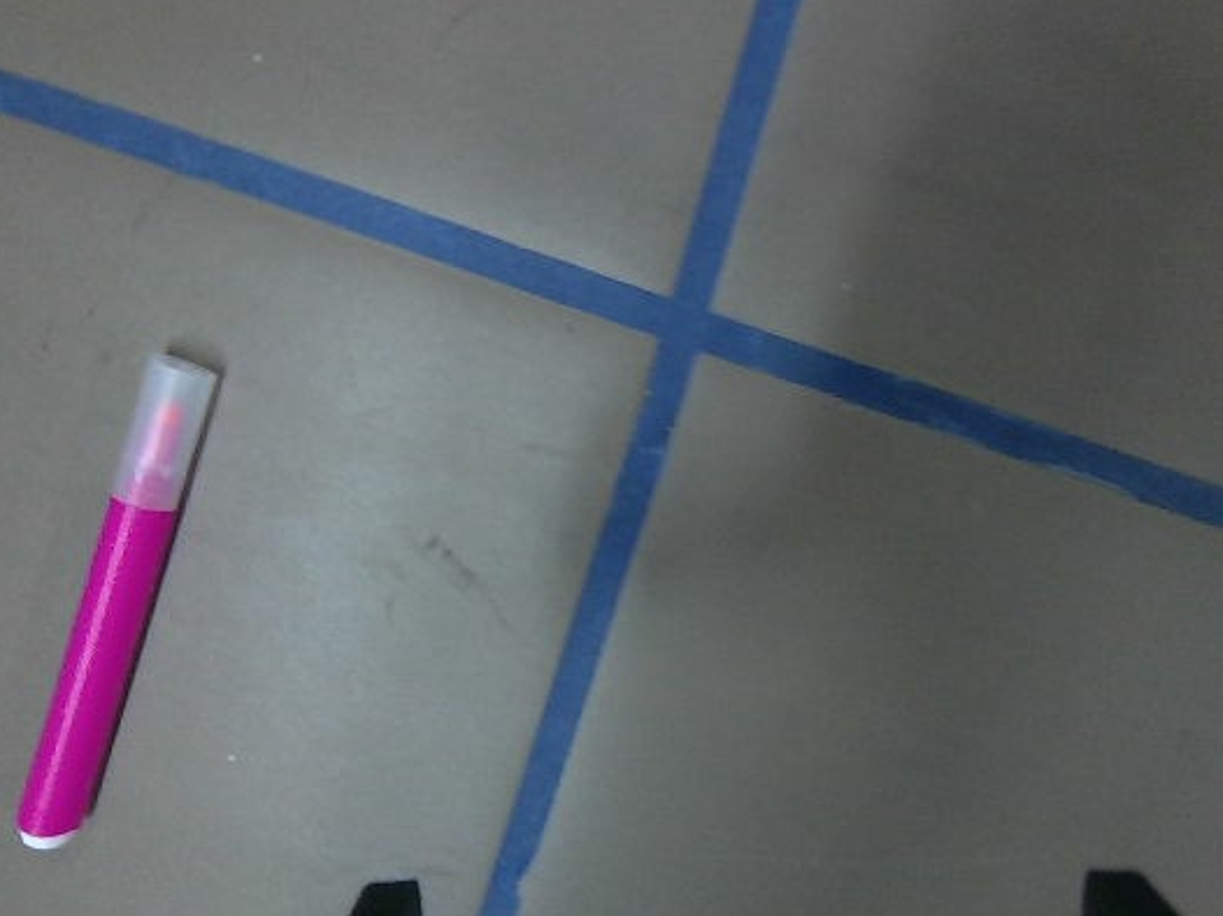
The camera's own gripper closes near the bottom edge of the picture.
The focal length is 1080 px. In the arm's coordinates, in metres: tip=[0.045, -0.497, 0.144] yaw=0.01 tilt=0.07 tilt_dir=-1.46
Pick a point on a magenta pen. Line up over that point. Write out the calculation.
Magenta pen: pixel (161, 440)
Where the gripper would land: (706, 632)
Error right in the picture ~ -0.140 m
Error up in the picture ~ 0.056 m
Picture right, in the arm's axes = (cos(yaw), sin(yaw)) = (cos(0.01), sin(0.01)) = (1.000, 0.010)
Picture up, in the arm's axes = (-sin(yaw), cos(yaw)) = (-0.010, 1.000)
Move = error right * picture right + error up * picture up = -0.140 * (1.000, 0.010) + 0.056 * (-0.010, 1.000) = (-0.141, 0.055) m
Goal = tip + move = (0.045, -0.497) + (-0.141, 0.055) = (-0.096, -0.442) m
Distance to move = sqrt((-0.141)**2 + 0.055**2) = 0.151 m
Lined up to begin with (within 0.02 m)? 0.151 >= 0.02, so no
